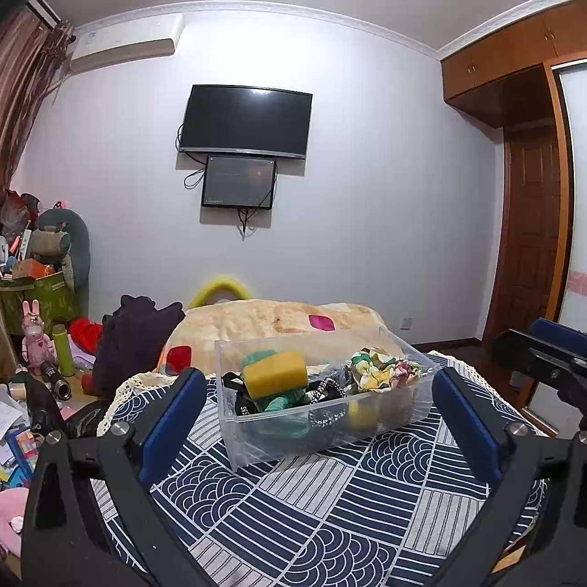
<question>If an editor dragged the two together until they overlapped, respecting occlusion by depth, which of the dark television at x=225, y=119 or the yellow sponge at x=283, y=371 would stay fully visible?</question>
<answer>the yellow sponge</answer>
<question>In a depth map coloured red for near and blue for far, would the dark television be redder than the yellow sponge?</question>
<answer>no</answer>
<question>Scanned at equal distance, which of the dark television or the yellow sponge would fill fewer pixels of a time-of-flight sensor's image?</question>
<answer>the yellow sponge</answer>
<question>If the left arm grips the dark television across its width and the right arm grips the yellow sponge the same way, which arm's gripper is open narrower, left arm or right arm?</question>
<answer>right arm</answer>
